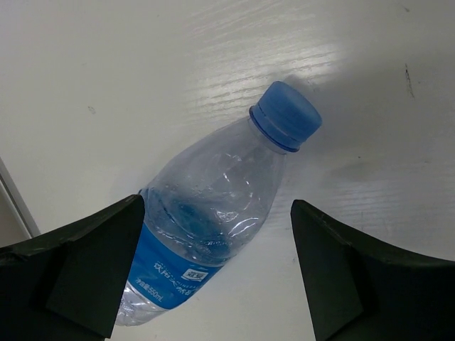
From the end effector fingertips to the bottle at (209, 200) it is 23 millimetres.
